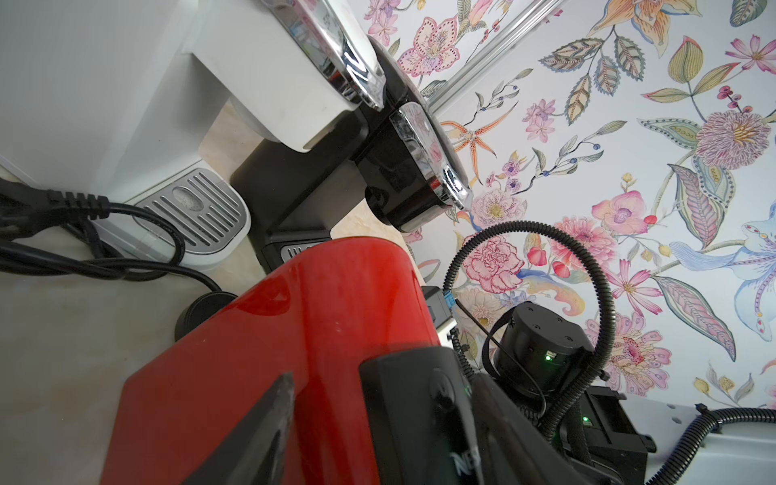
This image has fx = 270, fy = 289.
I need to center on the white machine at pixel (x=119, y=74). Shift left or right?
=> left
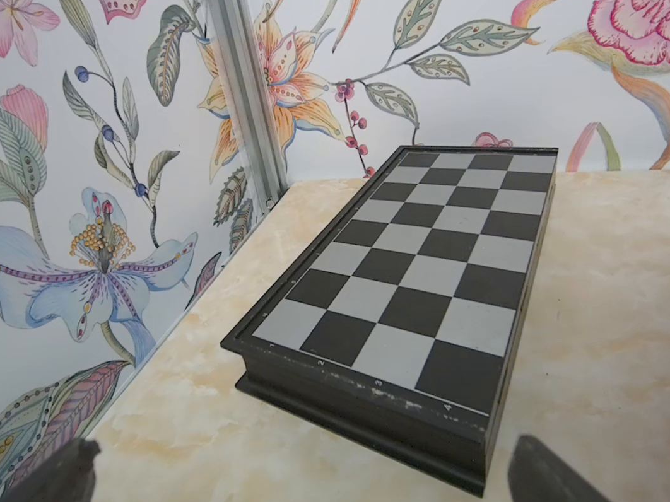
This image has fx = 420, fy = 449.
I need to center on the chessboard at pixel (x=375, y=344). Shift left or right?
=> right
